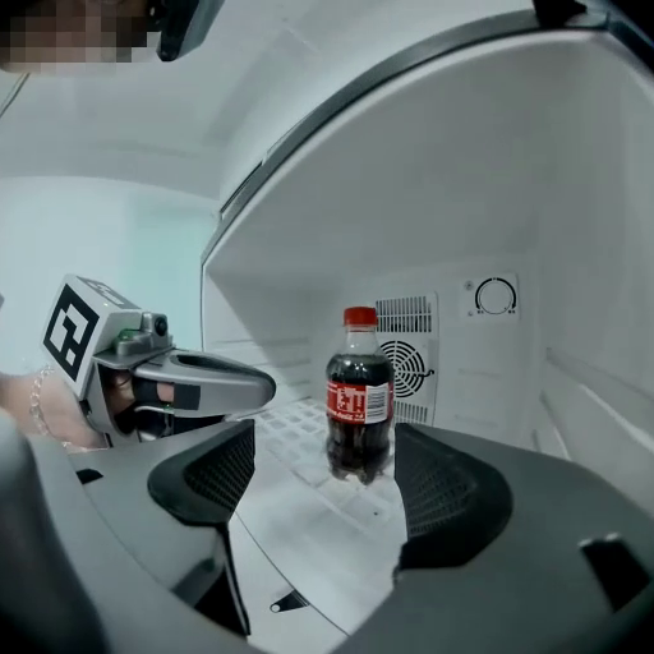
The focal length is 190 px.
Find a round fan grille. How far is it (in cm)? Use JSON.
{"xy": [408, 364], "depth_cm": 24.0}
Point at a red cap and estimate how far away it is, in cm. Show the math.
Position in the image: (357, 314)
Edges: (344, 316), (376, 316)
Size in the image = 376 − 344 = 32 px
Real size ≈ 2.7 cm
Depth = focal length × real size ÷ size in the image = 190 × 2.7 ÷ 32 = 16.0 cm
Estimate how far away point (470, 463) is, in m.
0.043
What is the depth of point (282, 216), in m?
0.131
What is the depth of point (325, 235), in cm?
16.2
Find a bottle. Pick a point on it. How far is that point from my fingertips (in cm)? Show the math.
Where the fingertips would meet: pixel (311, 418), depth ≈ 10.7 cm
Bottle: pixel (360, 371), depth ≈ 14.9 cm
Forward = object depth − fingertip depth = 14.9 − 10.7 = 4.2 cm
Right of the fingertips ≈ 3.7 cm
Down from the fingertips ≈ -1.9 cm
Distance = √(forward² + right² + down²) = √(4.2² + 3.7² + (-1.9)²) = 5.9 cm
